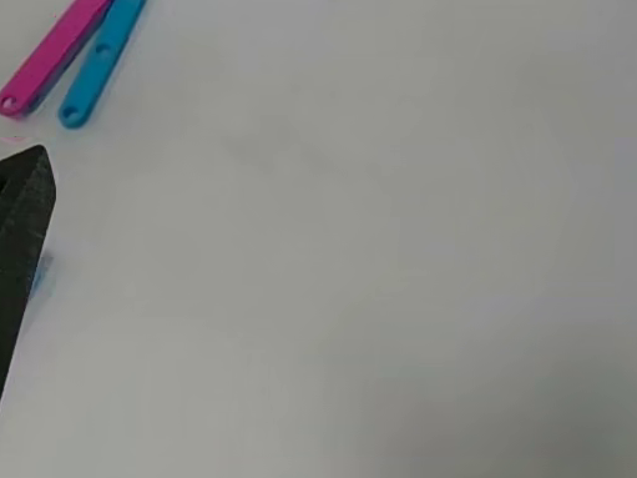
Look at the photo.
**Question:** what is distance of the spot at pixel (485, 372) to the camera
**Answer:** Somewhere near 411 millimeters.

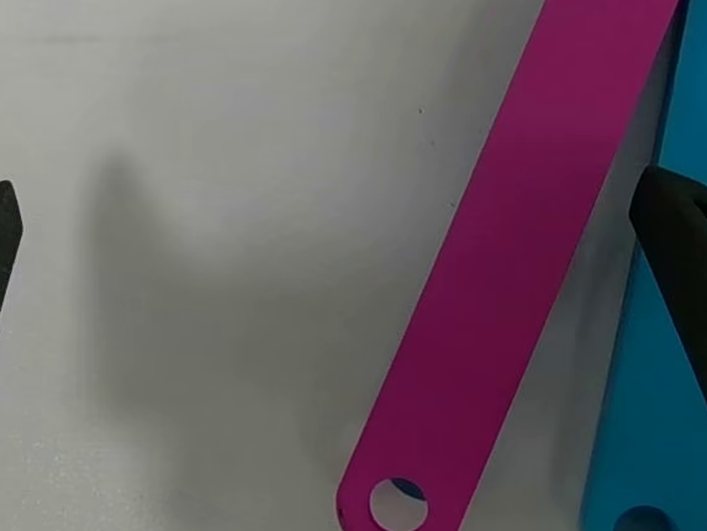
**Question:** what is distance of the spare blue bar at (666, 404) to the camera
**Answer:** Somewhere near 133 millimeters.

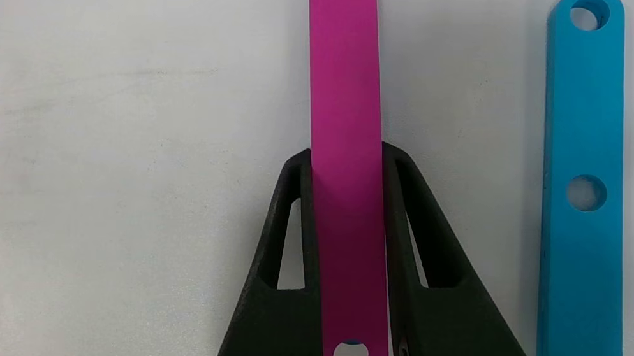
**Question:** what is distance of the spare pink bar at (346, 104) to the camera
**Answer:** Somewhere near 118 millimeters.

